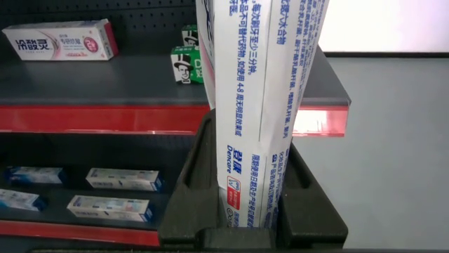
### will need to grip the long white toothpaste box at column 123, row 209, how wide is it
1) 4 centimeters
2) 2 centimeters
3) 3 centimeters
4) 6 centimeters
4) 6 centimeters

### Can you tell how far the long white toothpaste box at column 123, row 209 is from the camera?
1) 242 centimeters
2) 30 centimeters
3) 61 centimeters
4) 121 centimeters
3) 61 centimeters

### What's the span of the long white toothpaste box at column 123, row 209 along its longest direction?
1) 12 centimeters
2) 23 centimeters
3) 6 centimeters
2) 23 centimeters

